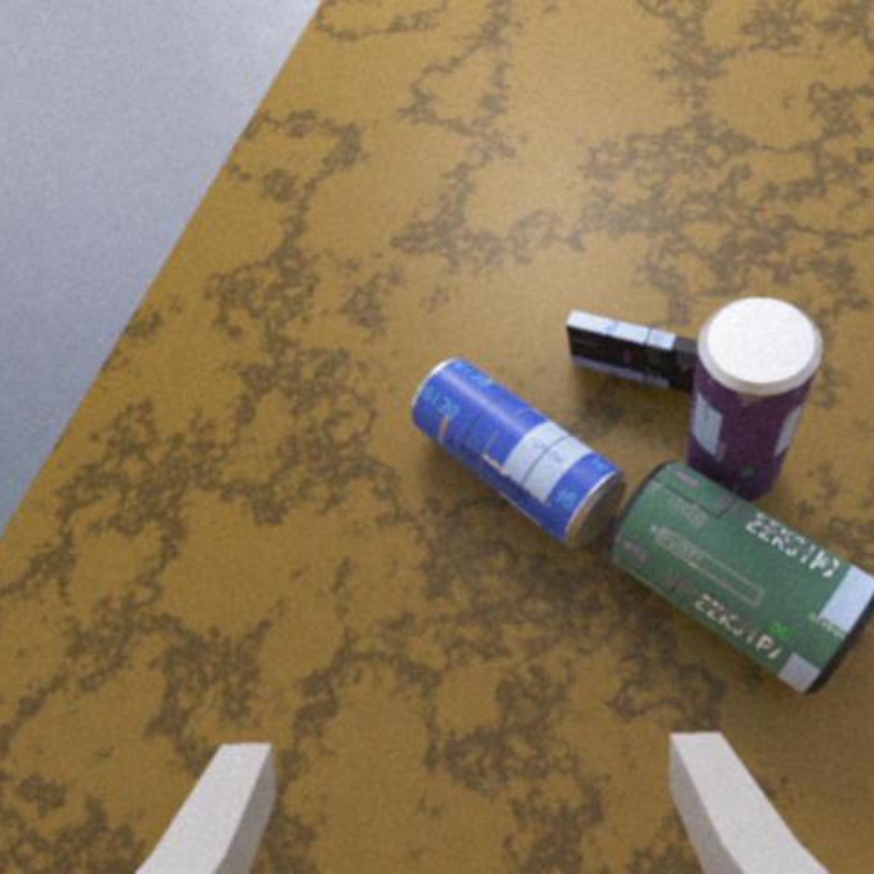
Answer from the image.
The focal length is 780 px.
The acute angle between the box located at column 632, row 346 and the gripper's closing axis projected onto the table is 25 degrees.
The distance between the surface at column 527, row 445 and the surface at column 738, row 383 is 132 mm.
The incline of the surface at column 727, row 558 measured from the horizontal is 13 degrees.
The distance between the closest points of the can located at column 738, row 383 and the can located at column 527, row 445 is 39 mm.
